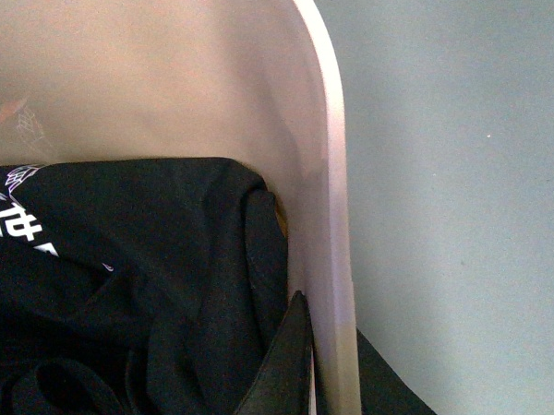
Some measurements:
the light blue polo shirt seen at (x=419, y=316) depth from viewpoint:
Light blue polo shirt not found.
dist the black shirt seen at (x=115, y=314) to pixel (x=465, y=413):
11.0 inches.
